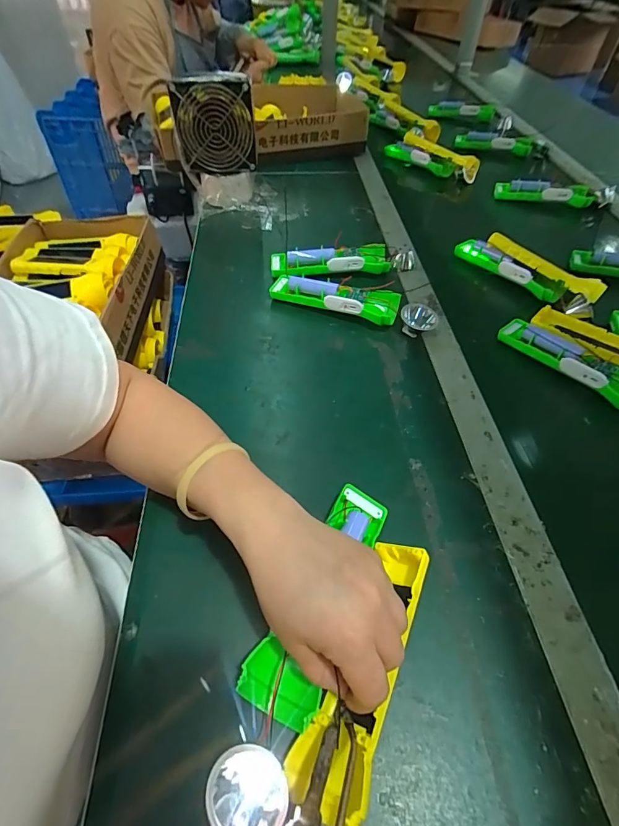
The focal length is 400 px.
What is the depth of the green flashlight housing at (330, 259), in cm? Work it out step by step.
Edges: (270, 262), (388, 259)
Real span ≈ 16.6 cm
Span in the image = sqrt((388 - 270)^2 + (262 - 259)^2) = 118 px
Distance = focal length * real span / span in the image = 400 * 16.6 / 118 = 56.3 cm
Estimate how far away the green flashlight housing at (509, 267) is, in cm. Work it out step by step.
Edges: (460, 243), (562, 296)
Real span ≈ 16.5 cm
Span in the image = sqrt((562 - 460)^2 + (296 - 243)^2) = 115 px
Distance = focal length * real span / span in the image = 400 * 16.5 / 115 = 57.4 cm
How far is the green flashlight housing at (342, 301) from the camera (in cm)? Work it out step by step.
Edges: (274, 281), (398, 311)
Real span ≈ 16.3 cm
Span in the image = sqrt((398 - 274)^2 + (311 - 281)^2) = 128 px
Distance = focal length * real span / span in the image = 400 * 16.3 / 128 = 50.9 cm
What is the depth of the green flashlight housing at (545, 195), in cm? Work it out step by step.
Edges: (493, 188), (596, 198)
Real span ≈ 19.0 cm
Span in the image = sqrt((596 - 493)^2 + (198 - 188)^2) = 103 px
Distance = focal length * real span / span in the image = 400 * 19.0 / 103 = 73.8 cm
